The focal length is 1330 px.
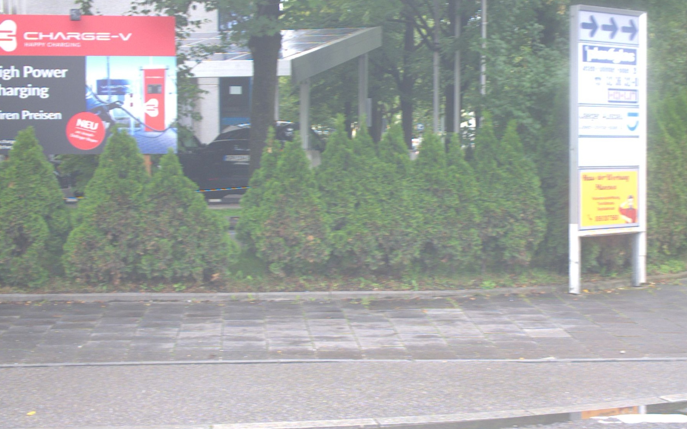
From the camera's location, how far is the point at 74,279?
42.0 feet

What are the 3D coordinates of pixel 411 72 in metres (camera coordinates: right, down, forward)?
(1.84, -3.82, 36.00)

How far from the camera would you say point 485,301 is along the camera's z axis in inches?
498

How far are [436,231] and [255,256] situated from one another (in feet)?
6.57

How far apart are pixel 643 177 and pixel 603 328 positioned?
9.34ft

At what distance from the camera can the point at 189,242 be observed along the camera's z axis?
12542 millimetres

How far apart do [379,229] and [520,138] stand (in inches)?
69.3

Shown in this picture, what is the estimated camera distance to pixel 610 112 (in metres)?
13.2

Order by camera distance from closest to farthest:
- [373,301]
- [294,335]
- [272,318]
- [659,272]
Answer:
[294,335], [272,318], [373,301], [659,272]

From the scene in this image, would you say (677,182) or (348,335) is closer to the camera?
(348,335)

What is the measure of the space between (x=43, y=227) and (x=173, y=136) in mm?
1883

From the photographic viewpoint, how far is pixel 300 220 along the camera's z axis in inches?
498

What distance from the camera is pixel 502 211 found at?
42.6ft

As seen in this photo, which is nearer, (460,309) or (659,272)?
(460,309)

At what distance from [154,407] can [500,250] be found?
559 cm

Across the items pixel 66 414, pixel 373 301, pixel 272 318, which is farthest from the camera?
pixel 373 301

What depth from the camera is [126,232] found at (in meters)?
12.5

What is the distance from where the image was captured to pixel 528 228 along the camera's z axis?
1311 cm

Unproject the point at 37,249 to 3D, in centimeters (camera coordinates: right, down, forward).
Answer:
(-295, 33, 1281)

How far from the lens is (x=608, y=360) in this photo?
9940mm

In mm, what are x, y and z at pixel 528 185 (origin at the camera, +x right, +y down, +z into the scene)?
(1826, -284, 13079)

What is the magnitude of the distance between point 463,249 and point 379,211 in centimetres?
93

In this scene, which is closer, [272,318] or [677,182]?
[272,318]
